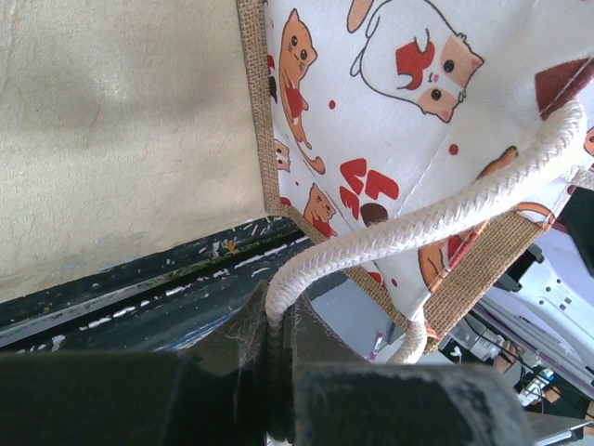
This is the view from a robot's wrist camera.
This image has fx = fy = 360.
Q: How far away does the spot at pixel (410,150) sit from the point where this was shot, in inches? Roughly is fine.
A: approximately 5 in
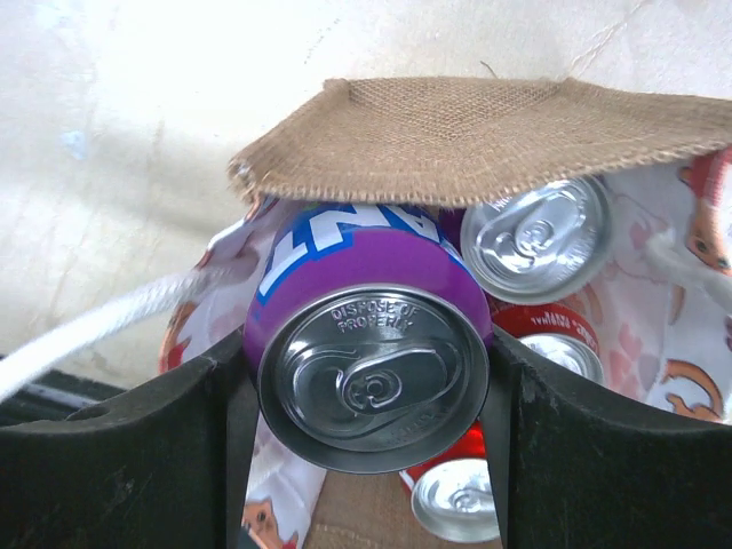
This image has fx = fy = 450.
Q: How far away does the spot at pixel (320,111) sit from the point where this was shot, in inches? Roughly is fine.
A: approximately 8 in
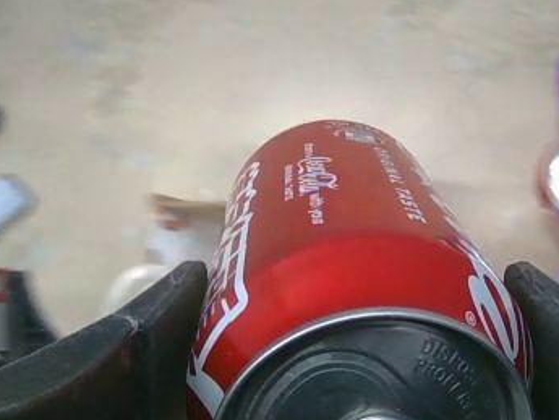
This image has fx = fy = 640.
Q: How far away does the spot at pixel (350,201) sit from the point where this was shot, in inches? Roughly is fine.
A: approximately 5 in
